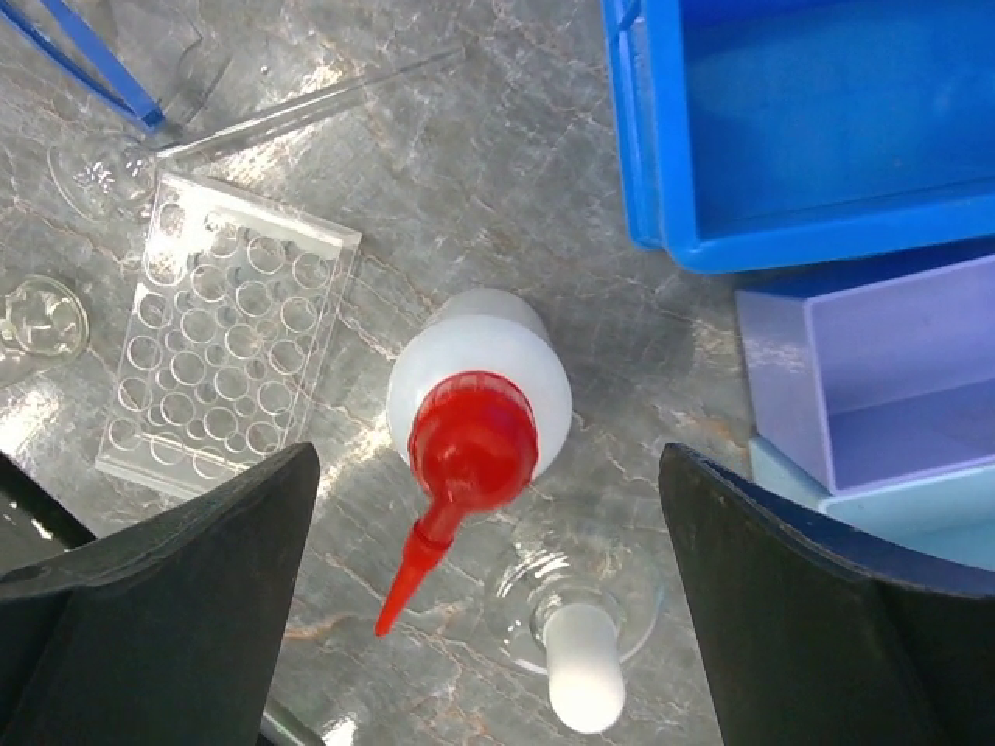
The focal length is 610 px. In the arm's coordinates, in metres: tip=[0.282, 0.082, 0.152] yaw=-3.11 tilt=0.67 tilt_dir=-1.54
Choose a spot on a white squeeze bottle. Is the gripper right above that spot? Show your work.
White squeeze bottle: pixel (478, 392)
Spot straight below the gripper: (486, 459)
Error right in the image ≈ -0.003 m
Error up in the image ≈ 0.015 m
Image right, in the arm's axes = (cos(yaw), sin(yaw)) = (cos(-3.11), sin(-3.11)) = (-1.000, -0.032)
Image up, in the arm's axes = (-sin(yaw), cos(yaw)) = (0.032, -1.000)
Move = error right × image right + error up × image up = -0.003 × (-1.000, -0.032) + 0.015 × (0.032, -1.000) = (0.003, -0.015) m
New position = tip + move = (0.282, 0.082) + (0.003, -0.015) = (0.285, 0.067) m
Length of the move = √(0.003² + (-0.015)²) = 0.015 m
Lined up (within 0.02 m)? 0.015 < 0.02, so yes
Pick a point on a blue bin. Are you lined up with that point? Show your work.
Blue bin: pixel (796, 131)
Spot straight below the gripper: (486, 459)
Error right in the image ≈ 0.131 m
Error up in the image ≈ 0.100 m
Image right, in the arm's axes = (cos(yaw), sin(yaw)) = (cos(-3.11), sin(-3.11)) = (-1.000, -0.032)
Image up, in the arm's axes = (-sin(yaw), cos(yaw)) = (0.032, -1.000)
Move = error right × image right + error up × image up = 0.131 × (-1.000, -0.032) + 0.100 × (0.032, -1.000) = (-0.128, -0.104) m
New position = tip + move = (0.282, 0.082) + (-0.128, -0.104) = (0.154, -0.022) m
Length of the move = √((-0.128)² + (-0.104)²) = 0.165 m
Lined up (within 0.02 m)? 0.165 ≥ 0.02, so no
